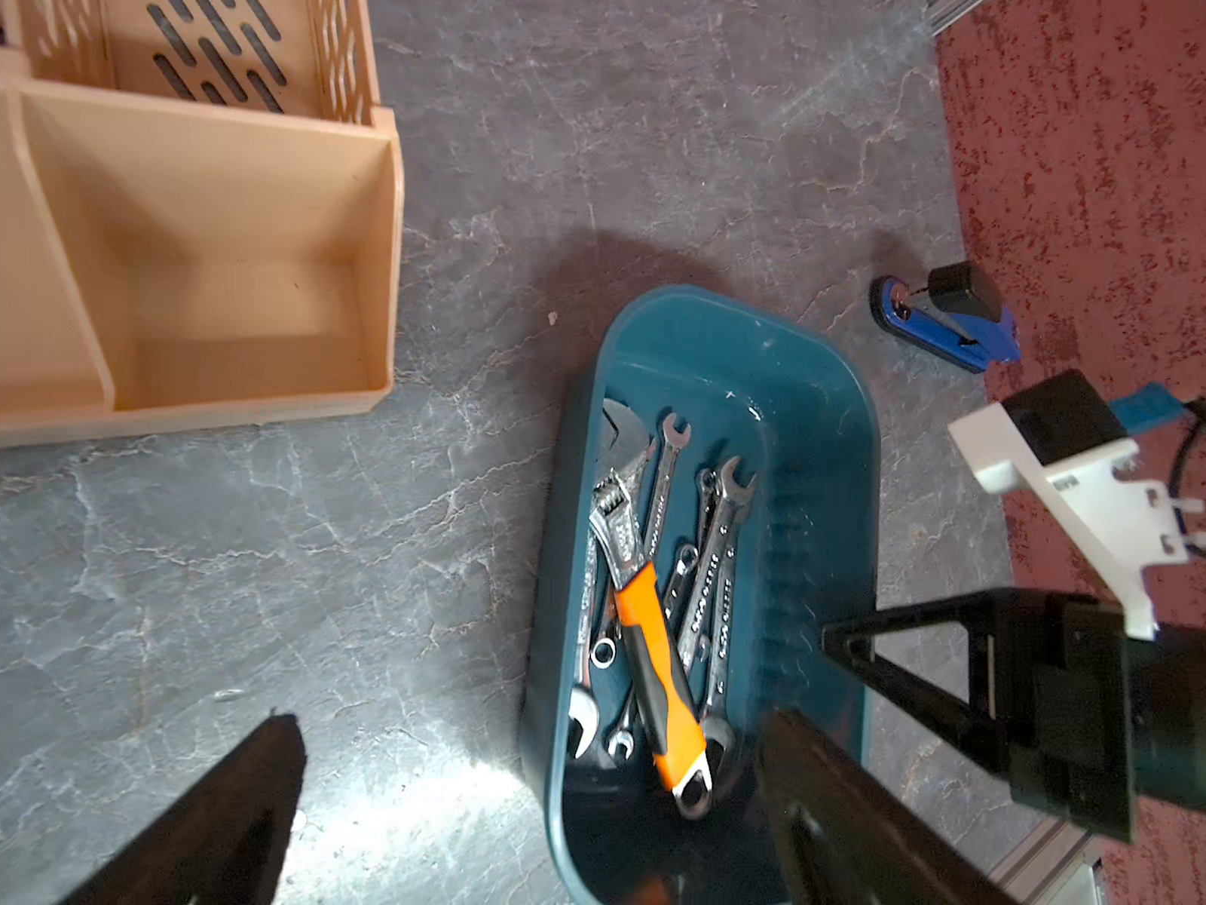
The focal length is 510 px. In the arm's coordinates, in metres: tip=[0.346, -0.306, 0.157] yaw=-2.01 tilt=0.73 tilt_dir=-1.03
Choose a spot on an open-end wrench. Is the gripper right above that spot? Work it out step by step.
Open-end wrench: at (736, 495)
Where the gripper would land: (385, 610)
Offset right in the picture: about 0.200 m
Offset up in the picture: about 0.049 m
Picture right, in the arm's axes = (cos(yaw), sin(yaw)) = (cos(-2.01), sin(-2.01)) = (-0.425, -0.905)
Picture up, in the arm's axes = (-sin(yaw), cos(yaw)) = (0.905, -0.425)
Move = offset right * picture right + offset up * picture up = 0.200 * (-0.425, -0.905) + 0.049 * (0.905, -0.425) = (-0.041, -0.202) m
New position = tip + move = (0.346, -0.306) + (-0.041, -0.202) = (0.305, -0.508) m
Distance to move = sqrt((-0.041)^2 + (-0.202)^2) = 0.206 m
Lined up (within 0.02 m)? 0.206 >= 0.02, so no
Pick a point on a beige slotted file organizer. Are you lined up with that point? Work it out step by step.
Beige slotted file organizer: at (108, 186)
Where the gripper would land: (385, 610)
Offset right in the picture: about -0.091 m
Offset up in the picture: about 0.124 m
Picture right, in the arm's axes = (cos(yaw), sin(yaw)) = (cos(-2.01), sin(-2.01)) = (-0.425, -0.905)
Picture up, in the arm's axes = (-sin(yaw), cos(yaw)) = (0.905, -0.425)
Move = offset right * picture right + offset up * picture up = -0.091 * (-0.425, -0.905) + 0.124 * (0.905, -0.425) = (0.151, 0.030) m
New position = tip + move = (0.346, -0.306) + (0.151, 0.030) = (0.497, -0.276) m
Distance to move = sqrt(0.151^2 + 0.030^2) = 0.154 m
Lined up (within 0.02 m)? 0.154 >= 0.02, so no
